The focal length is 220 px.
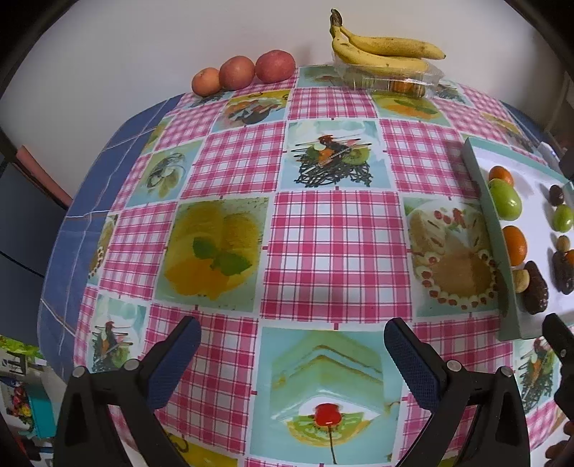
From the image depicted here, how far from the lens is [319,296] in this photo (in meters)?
0.170

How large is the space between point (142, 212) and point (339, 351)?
288mm

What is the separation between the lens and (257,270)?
18.8cm

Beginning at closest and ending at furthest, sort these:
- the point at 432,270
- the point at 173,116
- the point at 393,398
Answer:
the point at 393,398 < the point at 432,270 < the point at 173,116

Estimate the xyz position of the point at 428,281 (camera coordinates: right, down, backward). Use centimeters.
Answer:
(11.5, 2.4, -15.7)

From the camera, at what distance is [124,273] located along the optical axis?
21.5 centimetres

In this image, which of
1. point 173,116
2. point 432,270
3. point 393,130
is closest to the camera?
point 432,270

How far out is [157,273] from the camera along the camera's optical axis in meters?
0.205

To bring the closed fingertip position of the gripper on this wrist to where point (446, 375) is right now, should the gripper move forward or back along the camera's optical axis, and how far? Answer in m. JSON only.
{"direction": "back", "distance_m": 0.075}

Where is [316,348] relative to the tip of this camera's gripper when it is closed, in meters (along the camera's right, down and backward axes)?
(0.020, 0.037, -0.024)

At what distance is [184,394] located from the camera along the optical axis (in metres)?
0.148

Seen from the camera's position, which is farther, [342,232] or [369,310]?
[342,232]

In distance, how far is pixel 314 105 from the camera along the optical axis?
266 millimetres

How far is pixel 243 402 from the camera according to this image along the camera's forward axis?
0.467 ft

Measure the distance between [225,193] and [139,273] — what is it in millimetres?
138

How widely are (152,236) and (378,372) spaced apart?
0.888ft

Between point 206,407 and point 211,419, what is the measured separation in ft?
0.038

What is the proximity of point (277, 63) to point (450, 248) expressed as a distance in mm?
404

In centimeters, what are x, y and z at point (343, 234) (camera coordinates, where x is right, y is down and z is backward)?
(4.6, -1.6, -18.7)

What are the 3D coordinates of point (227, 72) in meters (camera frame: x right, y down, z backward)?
(-0.123, -0.350, -0.308)

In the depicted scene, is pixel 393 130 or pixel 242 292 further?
pixel 393 130

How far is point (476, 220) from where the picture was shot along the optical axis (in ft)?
0.546

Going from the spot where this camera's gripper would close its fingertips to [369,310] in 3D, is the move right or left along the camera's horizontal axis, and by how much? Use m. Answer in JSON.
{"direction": "right", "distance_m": 0.061}

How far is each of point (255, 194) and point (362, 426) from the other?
9.25 inches

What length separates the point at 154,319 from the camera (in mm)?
185

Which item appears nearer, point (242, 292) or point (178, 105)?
point (242, 292)

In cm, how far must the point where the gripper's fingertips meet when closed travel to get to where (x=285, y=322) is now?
4.1
